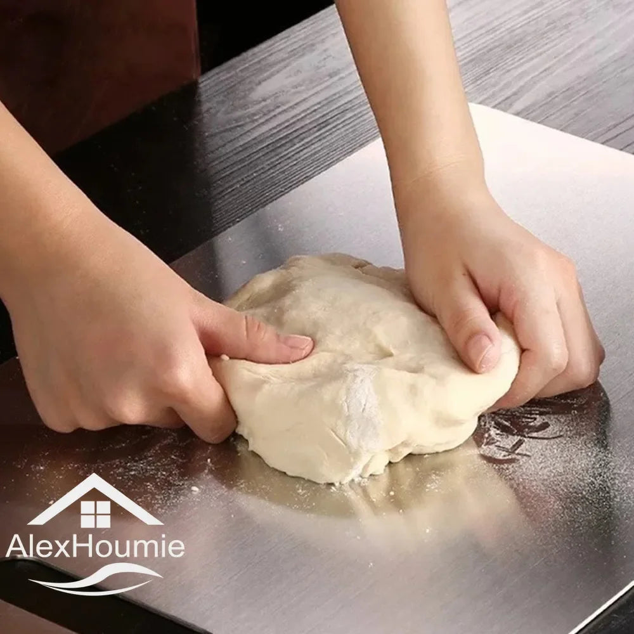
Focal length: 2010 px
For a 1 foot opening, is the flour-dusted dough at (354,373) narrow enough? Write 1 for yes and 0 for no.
1

